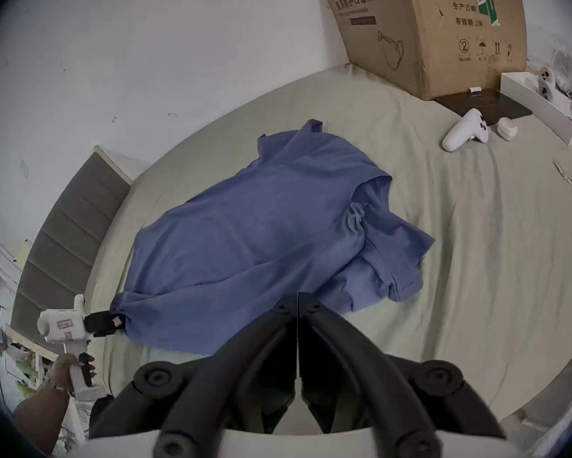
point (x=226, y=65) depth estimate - 70.3 centimeters
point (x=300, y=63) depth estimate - 73.1 centimeters
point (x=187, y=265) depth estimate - 35.5 centimeters
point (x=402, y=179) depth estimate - 27.0 centimeters
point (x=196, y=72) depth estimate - 70.1 centimeters
